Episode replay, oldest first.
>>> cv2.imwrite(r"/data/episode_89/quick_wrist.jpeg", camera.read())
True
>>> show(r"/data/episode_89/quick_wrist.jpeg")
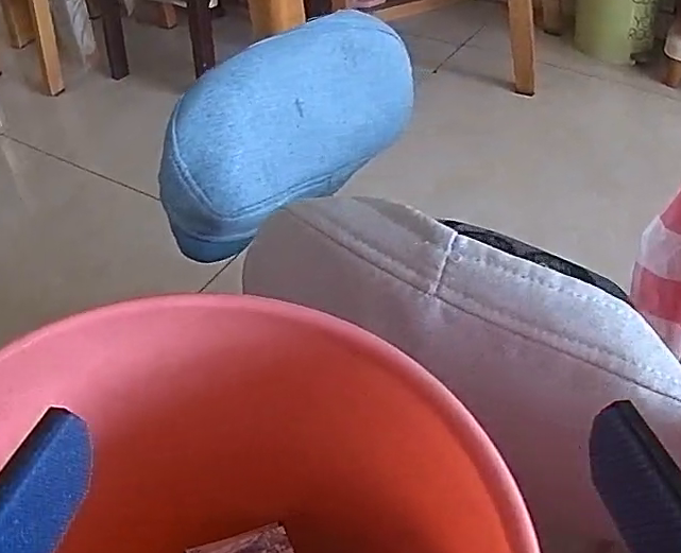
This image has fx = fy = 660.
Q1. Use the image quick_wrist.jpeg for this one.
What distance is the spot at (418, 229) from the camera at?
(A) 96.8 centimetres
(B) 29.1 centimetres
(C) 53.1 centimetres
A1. (B) 29.1 centimetres

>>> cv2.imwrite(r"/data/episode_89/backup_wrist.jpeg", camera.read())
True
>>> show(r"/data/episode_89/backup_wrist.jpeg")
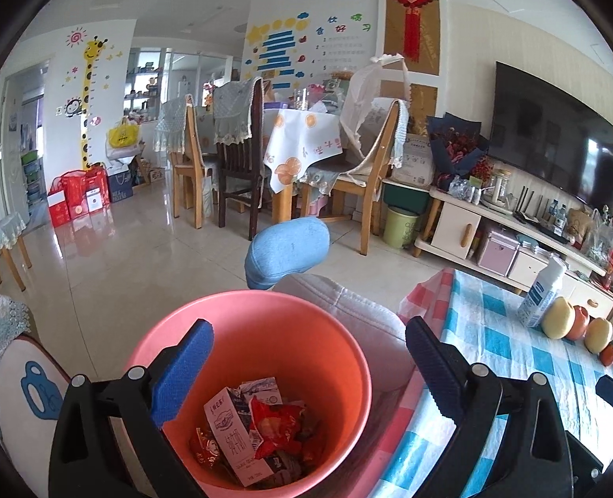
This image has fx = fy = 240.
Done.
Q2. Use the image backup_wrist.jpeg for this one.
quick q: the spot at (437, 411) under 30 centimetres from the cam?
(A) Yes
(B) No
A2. (A) Yes

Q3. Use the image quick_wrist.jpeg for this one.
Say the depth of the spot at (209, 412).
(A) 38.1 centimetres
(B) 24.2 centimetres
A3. (B) 24.2 centimetres

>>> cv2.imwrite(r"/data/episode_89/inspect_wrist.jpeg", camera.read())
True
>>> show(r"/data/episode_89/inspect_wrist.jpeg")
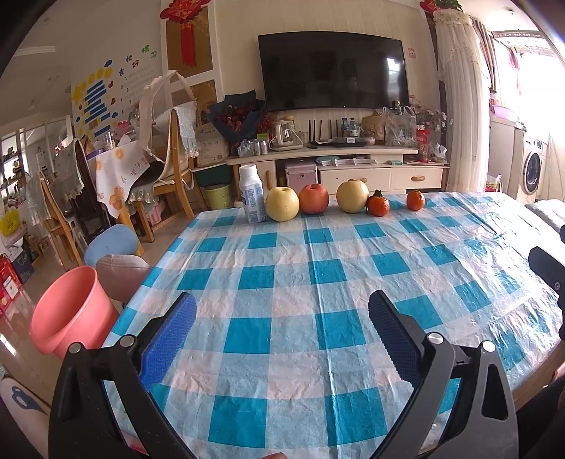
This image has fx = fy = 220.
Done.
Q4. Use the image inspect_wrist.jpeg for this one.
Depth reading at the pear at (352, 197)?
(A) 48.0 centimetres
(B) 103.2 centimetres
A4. (A) 48.0 centimetres

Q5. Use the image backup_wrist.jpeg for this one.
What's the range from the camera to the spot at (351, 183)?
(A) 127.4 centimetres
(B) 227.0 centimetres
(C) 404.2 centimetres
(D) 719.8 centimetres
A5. (A) 127.4 centimetres

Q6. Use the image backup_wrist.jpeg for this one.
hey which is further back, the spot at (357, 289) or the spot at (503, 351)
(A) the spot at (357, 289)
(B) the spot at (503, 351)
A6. (A) the spot at (357, 289)

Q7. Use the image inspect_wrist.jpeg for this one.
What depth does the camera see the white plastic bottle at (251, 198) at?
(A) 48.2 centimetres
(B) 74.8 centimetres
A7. (A) 48.2 centimetres

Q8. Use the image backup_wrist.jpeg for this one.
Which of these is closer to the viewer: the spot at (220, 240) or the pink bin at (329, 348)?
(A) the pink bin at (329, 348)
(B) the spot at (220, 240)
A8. (A) the pink bin at (329, 348)

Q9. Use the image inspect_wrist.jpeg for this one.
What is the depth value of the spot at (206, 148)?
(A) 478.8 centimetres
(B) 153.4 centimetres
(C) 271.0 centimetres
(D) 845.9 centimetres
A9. (B) 153.4 centimetres

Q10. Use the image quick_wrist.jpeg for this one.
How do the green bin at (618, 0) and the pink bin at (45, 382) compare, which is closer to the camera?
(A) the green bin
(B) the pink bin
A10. (B) the pink bin

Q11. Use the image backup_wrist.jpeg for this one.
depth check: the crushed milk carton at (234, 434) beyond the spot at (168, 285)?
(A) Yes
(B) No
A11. (B) No

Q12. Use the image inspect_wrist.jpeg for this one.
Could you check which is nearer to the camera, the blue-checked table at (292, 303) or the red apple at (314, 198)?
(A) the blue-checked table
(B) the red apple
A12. (A) the blue-checked table

